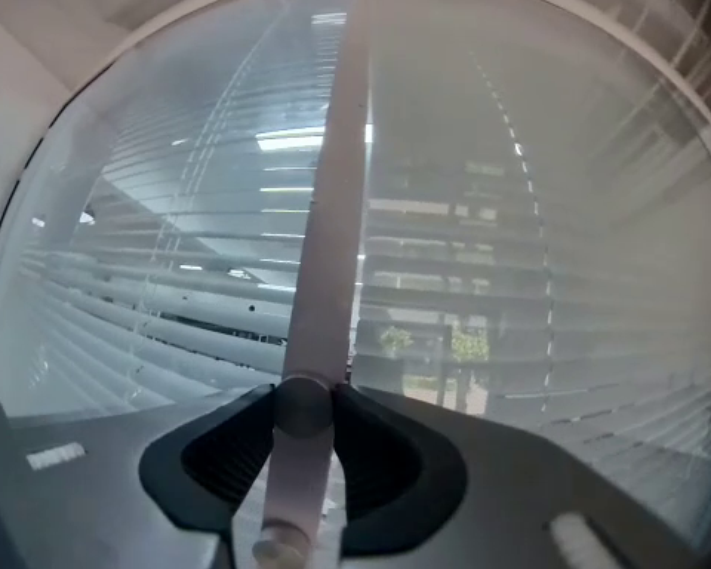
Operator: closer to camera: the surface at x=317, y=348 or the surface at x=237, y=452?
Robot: The closer one is the surface at x=237, y=452.
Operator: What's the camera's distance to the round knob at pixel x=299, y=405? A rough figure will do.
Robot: 98 mm, roughly.
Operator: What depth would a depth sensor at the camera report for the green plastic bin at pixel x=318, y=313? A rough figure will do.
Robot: I don't see a green plastic bin.
